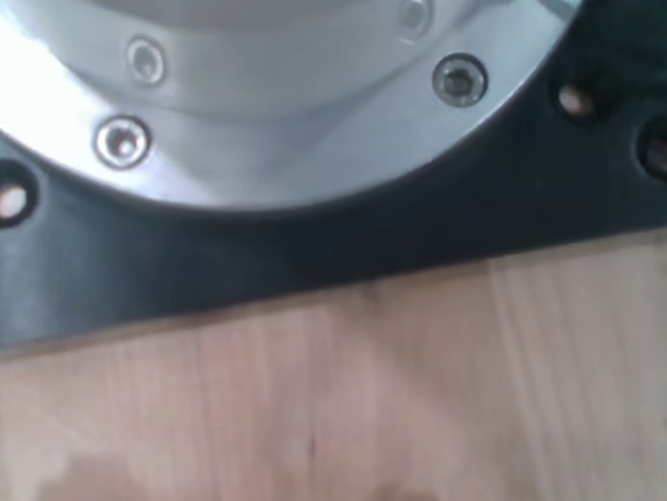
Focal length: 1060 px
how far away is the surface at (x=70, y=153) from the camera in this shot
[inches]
The surface at (x=70, y=153) sits about 6.6 inches away.
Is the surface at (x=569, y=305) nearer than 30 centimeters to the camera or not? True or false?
True
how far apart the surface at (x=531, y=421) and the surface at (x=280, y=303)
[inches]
Just about 1.8 inches.
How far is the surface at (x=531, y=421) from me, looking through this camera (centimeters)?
It's about 17.7 centimeters away.
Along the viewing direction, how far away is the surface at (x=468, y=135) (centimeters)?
The camera is 17.0 centimeters from the surface at (x=468, y=135).
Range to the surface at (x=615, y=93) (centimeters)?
Around 18.3 centimeters.
